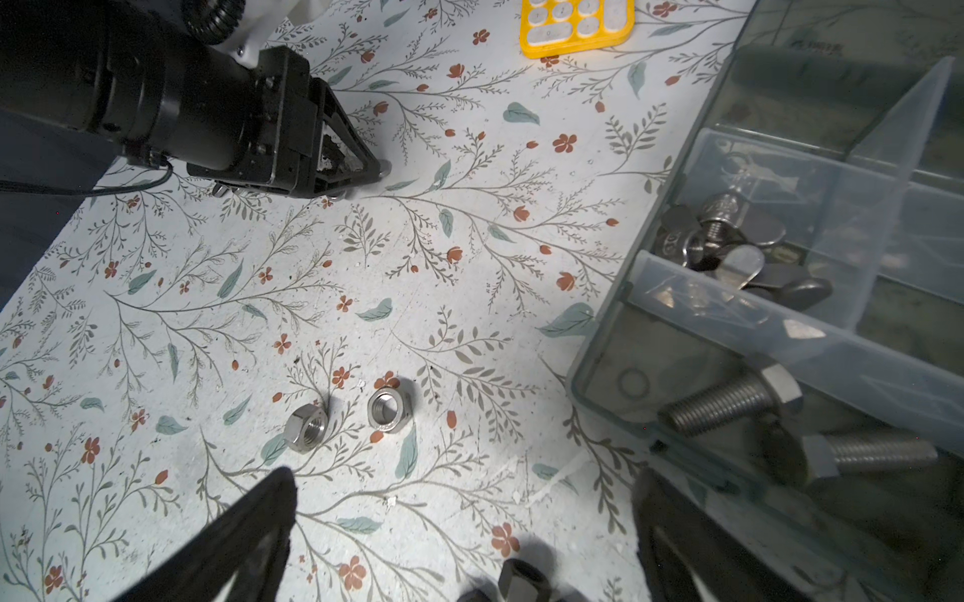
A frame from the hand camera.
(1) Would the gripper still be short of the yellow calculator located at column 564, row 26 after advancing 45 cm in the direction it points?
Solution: Nope
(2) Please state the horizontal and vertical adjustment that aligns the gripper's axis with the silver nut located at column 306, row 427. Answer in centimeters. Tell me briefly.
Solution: Move 9.2 cm to the left and 7.1 cm down.
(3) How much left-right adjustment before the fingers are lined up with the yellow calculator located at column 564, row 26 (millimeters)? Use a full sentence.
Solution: Compared with the fingertips, the yellow calculator located at column 564, row 26 sits off to the side by 83 mm to the right.
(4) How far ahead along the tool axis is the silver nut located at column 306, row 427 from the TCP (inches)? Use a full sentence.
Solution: For the fingertips to be even with the silver nut located at column 306, row 427, the arm must advance 3.4 in.
